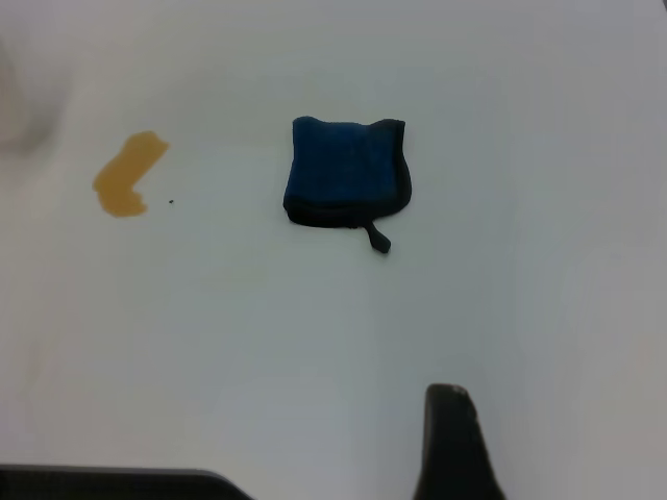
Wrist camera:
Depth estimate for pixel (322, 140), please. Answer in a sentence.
In this image, the depth of pixel (322, 140) is roughly 61.5 centimetres.
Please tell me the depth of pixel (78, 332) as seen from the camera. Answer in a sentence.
The distance between the lens and pixel (78, 332) is 52.4 centimetres.
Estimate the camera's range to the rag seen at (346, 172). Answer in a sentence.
From the lens, the rag seen at (346, 172) is about 59.2 centimetres away.
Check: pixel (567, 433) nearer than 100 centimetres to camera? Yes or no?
yes
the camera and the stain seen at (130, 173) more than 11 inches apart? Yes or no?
yes
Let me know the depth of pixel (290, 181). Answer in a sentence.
The camera is separated from pixel (290, 181) by 58.6 centimetres.
